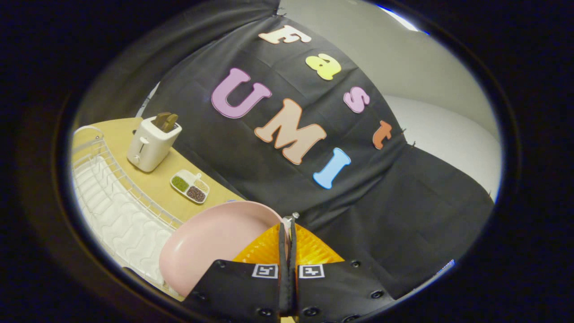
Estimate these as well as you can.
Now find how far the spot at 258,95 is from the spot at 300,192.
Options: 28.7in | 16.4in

28.7in

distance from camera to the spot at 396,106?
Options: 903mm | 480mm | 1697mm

1697mm

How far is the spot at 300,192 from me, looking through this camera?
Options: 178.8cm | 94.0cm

94.0cm

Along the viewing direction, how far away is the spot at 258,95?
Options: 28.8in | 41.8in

28.8in

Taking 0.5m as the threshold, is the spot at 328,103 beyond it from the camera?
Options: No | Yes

Yes

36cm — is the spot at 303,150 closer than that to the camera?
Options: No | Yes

No

